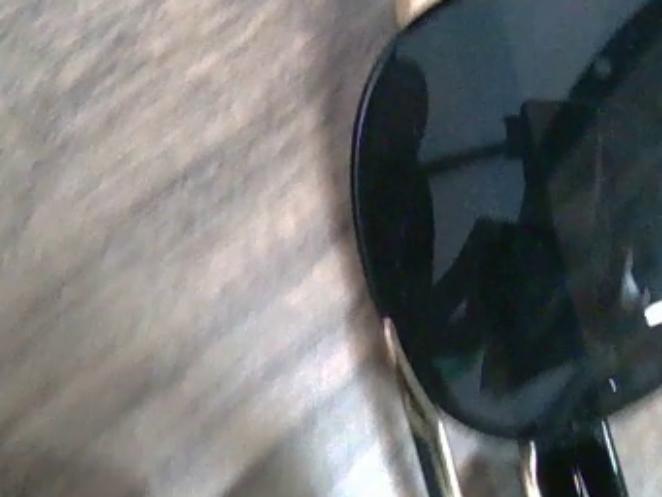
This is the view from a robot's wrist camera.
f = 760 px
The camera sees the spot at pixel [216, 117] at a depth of 10 centimeters.
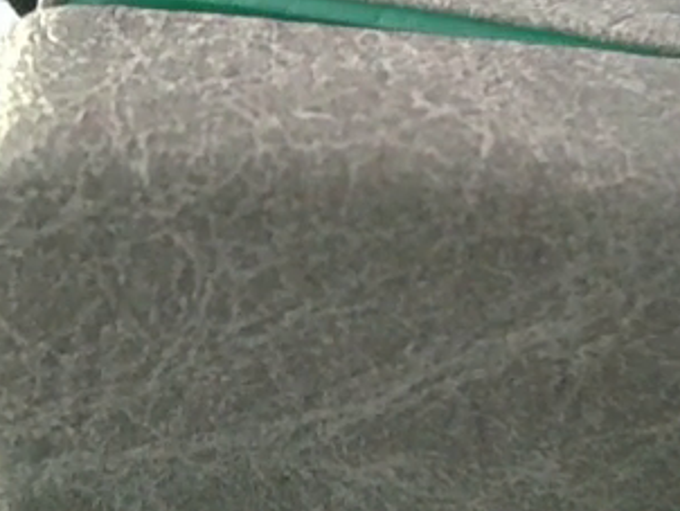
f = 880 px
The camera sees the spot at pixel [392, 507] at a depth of 8 centimeters.
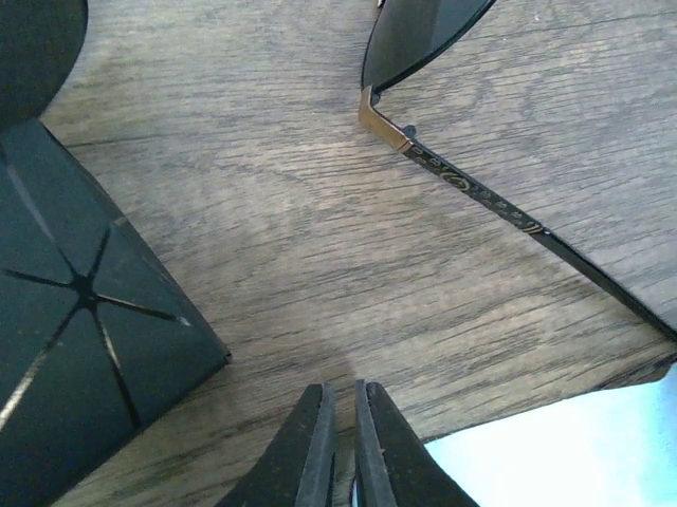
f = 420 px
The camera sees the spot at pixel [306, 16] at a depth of 12 centimeters.
